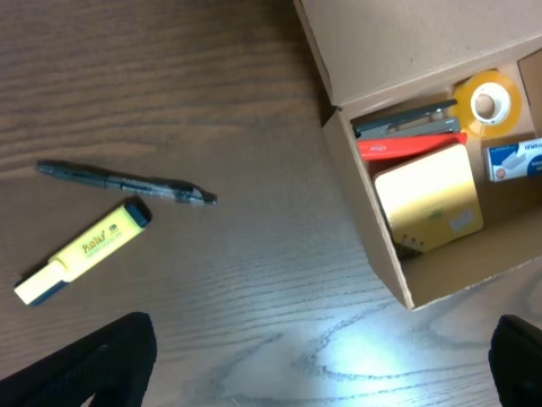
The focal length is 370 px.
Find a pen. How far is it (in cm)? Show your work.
Pixel: (125, 182)
Opposite edges: (36, 163), (217, 198)
Size in the image = √((217 - 36)² + (198 - 163)²) = 184 px
True size ≈ 14.7 cm
Depth = focal length · true size / size in the image = 370 · 14.7 / 184 = 29.6 cm
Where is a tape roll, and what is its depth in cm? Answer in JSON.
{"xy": [490, 102], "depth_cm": 31.6}
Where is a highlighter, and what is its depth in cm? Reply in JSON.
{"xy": [81, 251], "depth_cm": 29.1}
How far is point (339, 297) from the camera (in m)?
0.330
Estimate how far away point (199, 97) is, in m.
0.304
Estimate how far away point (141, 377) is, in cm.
9.0
